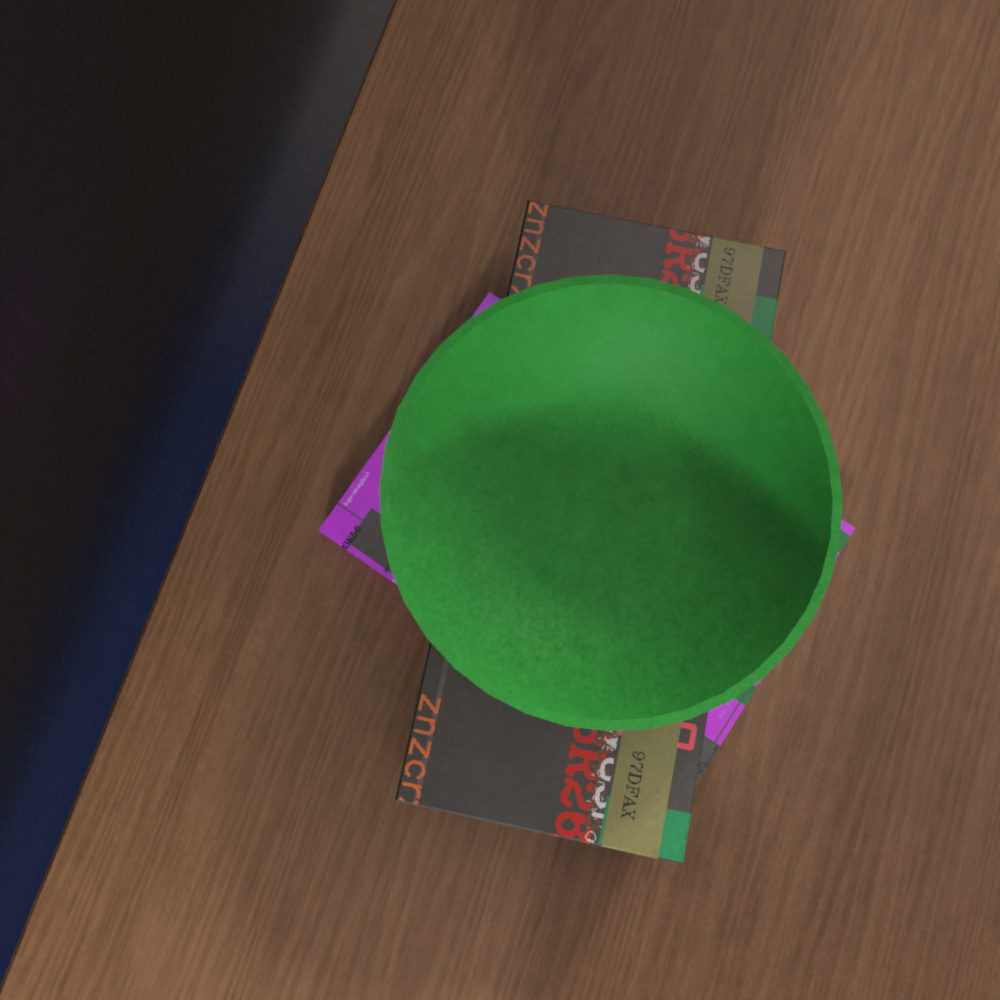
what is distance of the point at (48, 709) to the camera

About 13.8 in.

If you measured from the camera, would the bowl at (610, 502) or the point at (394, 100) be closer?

The bowl at (610, 502).

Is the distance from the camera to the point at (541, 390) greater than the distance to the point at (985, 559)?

No.

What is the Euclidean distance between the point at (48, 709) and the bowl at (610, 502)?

About 9.0 in.

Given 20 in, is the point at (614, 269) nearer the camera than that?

Yes.

